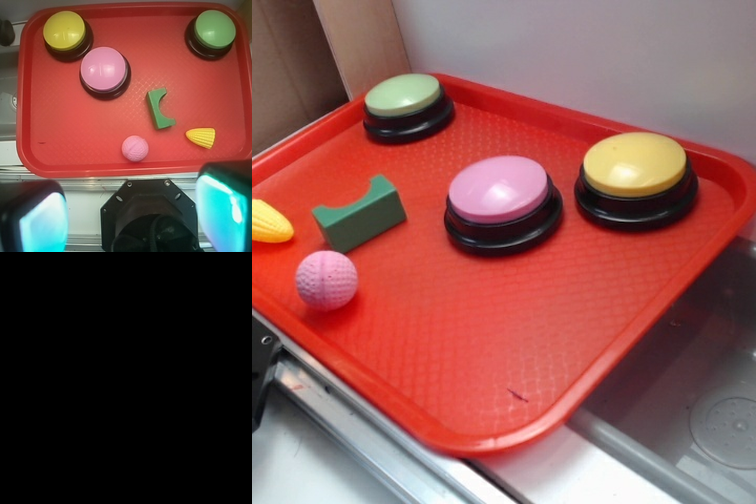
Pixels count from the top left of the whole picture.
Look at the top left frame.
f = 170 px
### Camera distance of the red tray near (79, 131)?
about 29.0 centimeters

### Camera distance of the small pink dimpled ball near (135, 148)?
about 25.7 centimeters

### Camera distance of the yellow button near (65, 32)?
about 26.6 centimeters

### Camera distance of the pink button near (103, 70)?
about 26.6 centimeters

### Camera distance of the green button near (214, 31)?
about 27.8 centimeters

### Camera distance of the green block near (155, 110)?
about 26.9 centimeters

